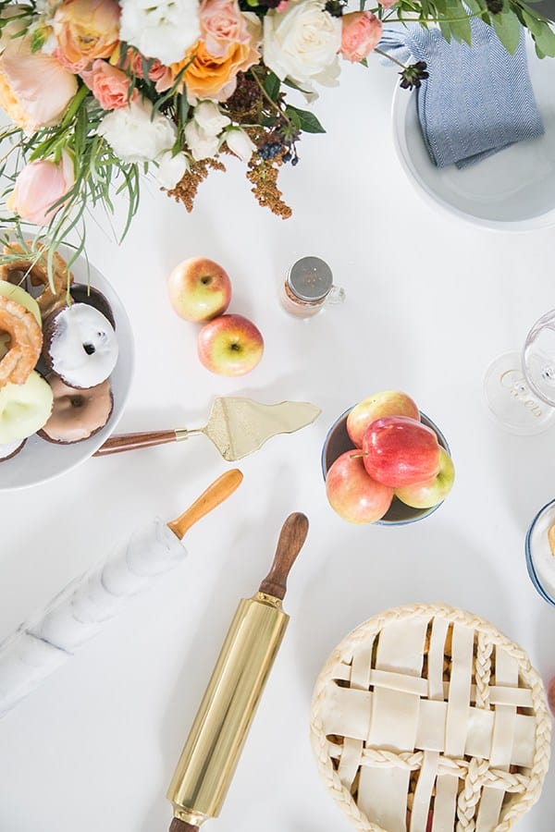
Report the depth value at the blue folded napkin. [meters] Answer: 1.23 metres
how far between the spot at 30,332 and the red apple at 400,451
[meters] Answer: 0.40 metres
the camera and the gold pie server less than 2 metres apart? Write 1 for yes and 0 for no. Answer: 1
i need the depth for the glazed doughnut at 80,346
[meters] Answer: 1.00 metres
What's the distance from my viewpoint to the blue bowl of apples at 386,462 (meters)? Answer: 1.16 metres
